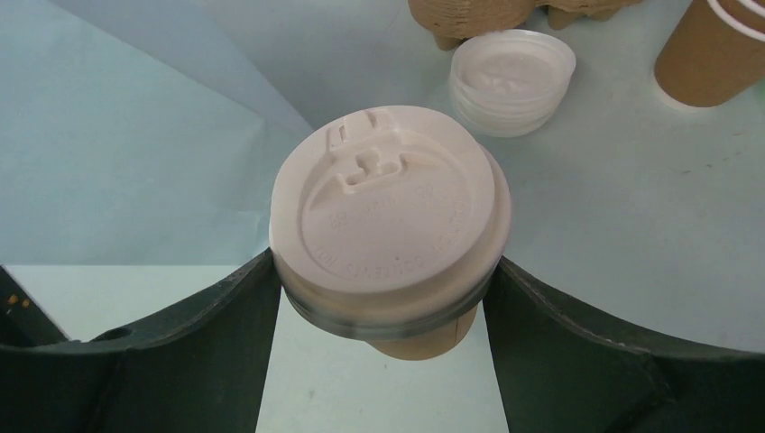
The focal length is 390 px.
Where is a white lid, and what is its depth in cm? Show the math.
Location: (383, 202)
Edge pixels: (271, 215), (509, 215)
Size in the image = 509 - 271 = 238 px
Physical size ≈ 7.8 cm
Depth = focal length * physical size / size in the image = 390 * 7.8 / 238 = 12.8 cm
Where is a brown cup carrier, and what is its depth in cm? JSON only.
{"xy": [457, 20], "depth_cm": 30.9}
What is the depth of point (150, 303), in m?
0.30
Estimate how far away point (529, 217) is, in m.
0.30
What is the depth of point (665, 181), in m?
0.31
